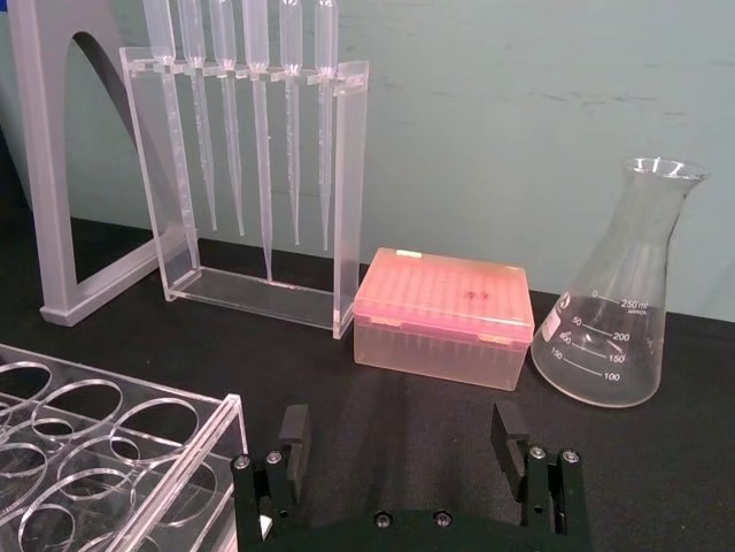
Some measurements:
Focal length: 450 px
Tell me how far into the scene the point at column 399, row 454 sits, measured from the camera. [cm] Approx. 25.9 centimeters
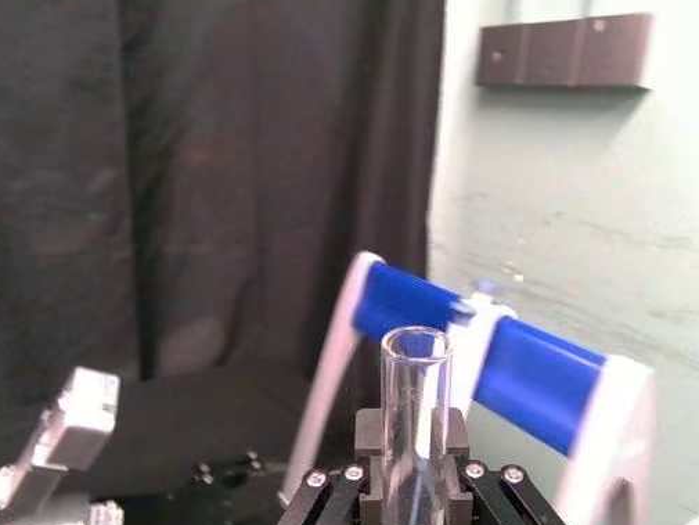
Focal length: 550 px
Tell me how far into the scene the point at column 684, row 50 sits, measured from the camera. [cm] Approx. 62.4 centimeters
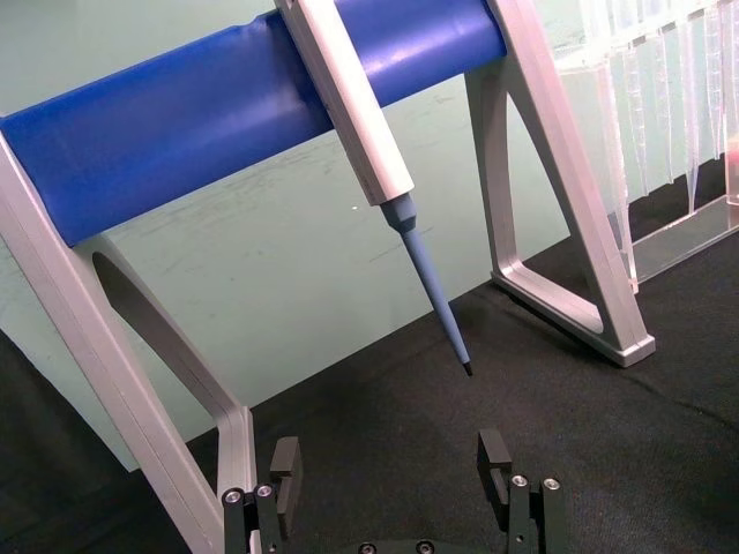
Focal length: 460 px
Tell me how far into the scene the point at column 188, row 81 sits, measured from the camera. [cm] Approx. 23.0 centimeters
